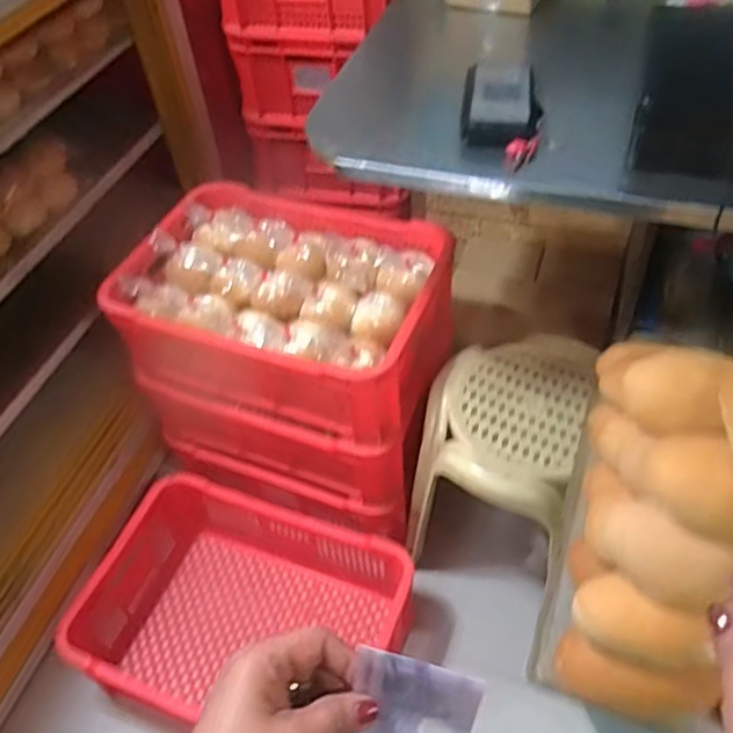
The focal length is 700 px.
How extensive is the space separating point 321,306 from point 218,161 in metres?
0.545

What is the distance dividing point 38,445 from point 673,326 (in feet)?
3.765

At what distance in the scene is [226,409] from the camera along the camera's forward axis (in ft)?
3.910

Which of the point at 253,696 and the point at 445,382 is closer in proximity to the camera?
the point at 253,696

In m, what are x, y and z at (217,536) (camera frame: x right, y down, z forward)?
(-0.287, 0.327, 1.342)

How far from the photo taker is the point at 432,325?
1181 millimetres

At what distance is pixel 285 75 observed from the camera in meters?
1.322

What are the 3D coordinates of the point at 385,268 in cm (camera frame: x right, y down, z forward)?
(3.2, -16.1, 114.6)

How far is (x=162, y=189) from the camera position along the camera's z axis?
1392 mm

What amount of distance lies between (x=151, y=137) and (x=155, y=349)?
0.471 m

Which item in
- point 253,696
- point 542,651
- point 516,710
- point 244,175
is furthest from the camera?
point 244,175

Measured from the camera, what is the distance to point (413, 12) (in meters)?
1.162

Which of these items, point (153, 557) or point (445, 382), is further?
point (153, 557)

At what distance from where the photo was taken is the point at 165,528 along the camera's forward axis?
4.276 feet

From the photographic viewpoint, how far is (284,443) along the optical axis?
47.65 inches

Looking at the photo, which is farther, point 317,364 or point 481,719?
point 481,719

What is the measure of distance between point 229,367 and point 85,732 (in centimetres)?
67.8

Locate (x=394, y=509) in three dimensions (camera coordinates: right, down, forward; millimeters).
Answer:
(51, 256, 1243)

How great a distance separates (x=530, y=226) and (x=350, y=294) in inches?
20.18

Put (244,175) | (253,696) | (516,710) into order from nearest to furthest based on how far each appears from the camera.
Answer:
(253,696) < (516,710) < (244,175)

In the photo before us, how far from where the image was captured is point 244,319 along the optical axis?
1.082m

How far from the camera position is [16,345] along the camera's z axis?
1.150 meters

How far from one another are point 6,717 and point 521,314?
1148mm
